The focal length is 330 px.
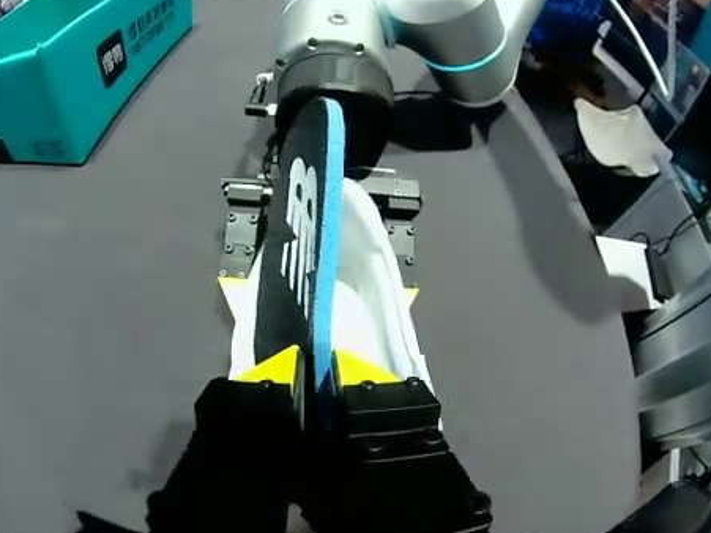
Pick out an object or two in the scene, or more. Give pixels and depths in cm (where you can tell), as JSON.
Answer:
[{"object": "shoe", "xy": [383, 284]}, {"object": "insole", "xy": [311, 205], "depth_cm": 12.1}]

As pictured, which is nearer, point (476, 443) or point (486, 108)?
point (476, 443)

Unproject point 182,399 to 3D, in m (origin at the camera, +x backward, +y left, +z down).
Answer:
(-0.189, 0.113, 0.093)

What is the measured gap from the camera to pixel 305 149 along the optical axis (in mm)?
131

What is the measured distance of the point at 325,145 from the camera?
118 millimetres

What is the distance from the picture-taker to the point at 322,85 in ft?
0.477

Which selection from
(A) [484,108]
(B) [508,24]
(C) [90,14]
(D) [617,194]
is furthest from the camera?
(D) [617,194]

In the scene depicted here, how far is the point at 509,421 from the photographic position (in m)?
0.227

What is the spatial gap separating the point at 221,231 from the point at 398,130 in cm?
23.4

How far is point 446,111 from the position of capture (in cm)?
41.1

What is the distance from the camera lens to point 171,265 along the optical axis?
0.231 metres

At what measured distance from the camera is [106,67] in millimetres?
235

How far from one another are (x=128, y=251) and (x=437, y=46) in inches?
12.65

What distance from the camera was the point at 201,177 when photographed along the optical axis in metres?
0.277

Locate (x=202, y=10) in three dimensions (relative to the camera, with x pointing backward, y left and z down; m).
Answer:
(-0.471, 0.304, -0.508)

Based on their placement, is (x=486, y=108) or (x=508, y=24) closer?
(x=508, y=24)

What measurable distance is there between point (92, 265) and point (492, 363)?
336 millimetres

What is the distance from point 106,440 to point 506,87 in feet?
1.557
